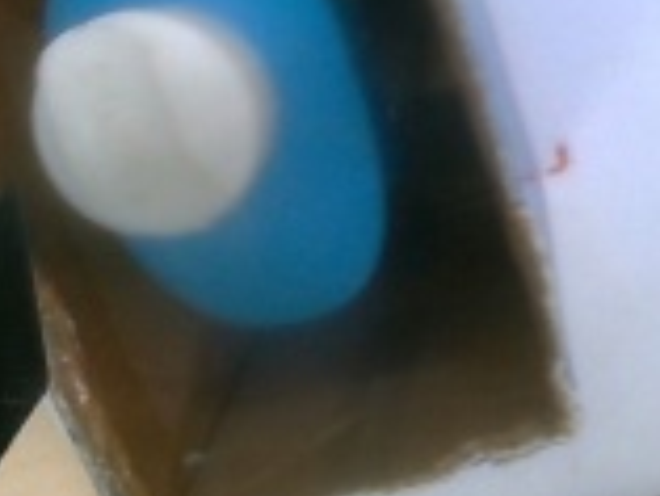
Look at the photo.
Looking at the blue bottle located at (216, 115) and the surface at (69, 460), the camera sits closer to the blue bottle located at (216, 115).
From the viewpoint of this photo, the surface at (540, 2) is 29.6 cm away.
The surface at (98, 212) is at a depth of 13.5 cm.
